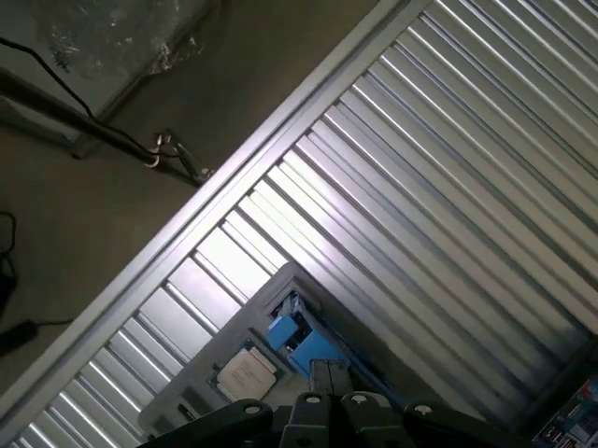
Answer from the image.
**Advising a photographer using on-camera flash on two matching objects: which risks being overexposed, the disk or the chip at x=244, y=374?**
The disk

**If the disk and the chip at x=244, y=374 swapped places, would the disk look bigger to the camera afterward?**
No

